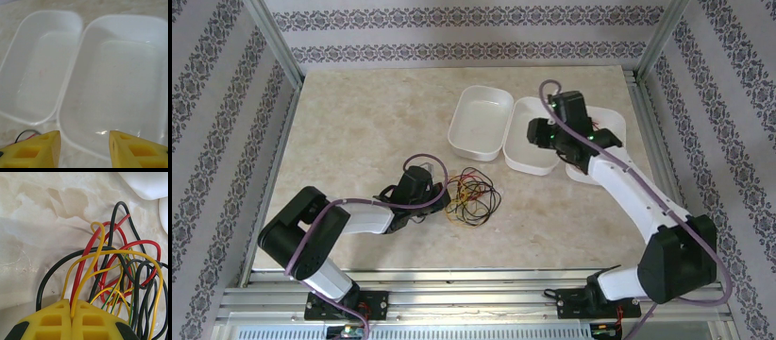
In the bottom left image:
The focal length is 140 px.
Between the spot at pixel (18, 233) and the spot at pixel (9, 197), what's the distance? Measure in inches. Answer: About 0.8 inches.
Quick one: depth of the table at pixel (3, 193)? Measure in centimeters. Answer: 7.6 centimeters, roughly.
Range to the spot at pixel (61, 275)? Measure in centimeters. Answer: 10.1 centimeters, roughly.
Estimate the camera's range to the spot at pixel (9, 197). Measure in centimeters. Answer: 7.8 centimeters, roughly.
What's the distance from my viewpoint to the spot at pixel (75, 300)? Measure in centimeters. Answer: About 7.4 centimeters from the camera.
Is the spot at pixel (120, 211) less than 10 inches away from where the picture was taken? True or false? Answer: true
